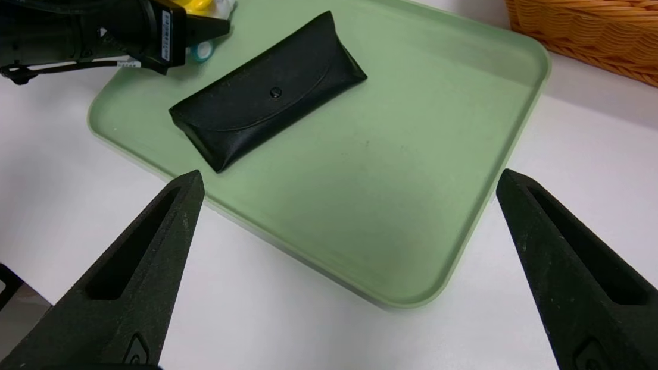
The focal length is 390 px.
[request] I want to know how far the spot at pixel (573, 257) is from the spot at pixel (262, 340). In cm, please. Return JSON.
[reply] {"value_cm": 25.4}
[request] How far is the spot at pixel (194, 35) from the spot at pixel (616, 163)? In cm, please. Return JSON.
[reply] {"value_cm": 37.5}
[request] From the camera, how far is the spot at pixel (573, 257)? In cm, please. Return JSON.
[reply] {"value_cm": 8.1}
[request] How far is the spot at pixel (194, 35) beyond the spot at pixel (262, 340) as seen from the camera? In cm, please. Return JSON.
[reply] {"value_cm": 7.0}
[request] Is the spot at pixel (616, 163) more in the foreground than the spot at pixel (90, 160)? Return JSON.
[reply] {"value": true}
